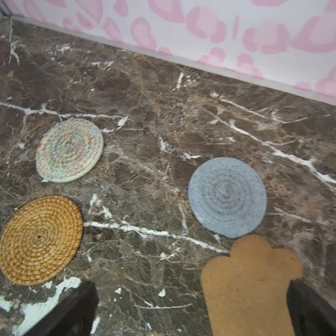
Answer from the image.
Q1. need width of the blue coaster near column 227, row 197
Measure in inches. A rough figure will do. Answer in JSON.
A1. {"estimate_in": 4}

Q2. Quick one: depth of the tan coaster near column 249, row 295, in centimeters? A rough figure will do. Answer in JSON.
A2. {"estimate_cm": 22}

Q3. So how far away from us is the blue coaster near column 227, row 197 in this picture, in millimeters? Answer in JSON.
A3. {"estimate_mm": 271}

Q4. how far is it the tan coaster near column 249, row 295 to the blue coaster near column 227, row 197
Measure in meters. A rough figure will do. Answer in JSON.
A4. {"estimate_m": 0.11}

